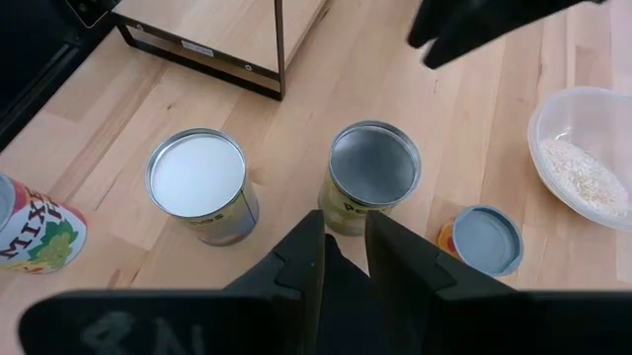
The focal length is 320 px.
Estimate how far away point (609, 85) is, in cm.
41.1
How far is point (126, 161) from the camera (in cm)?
32.3
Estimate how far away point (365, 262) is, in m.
0.300
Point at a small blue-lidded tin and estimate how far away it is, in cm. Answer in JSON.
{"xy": [485, 237], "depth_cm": 29.0}
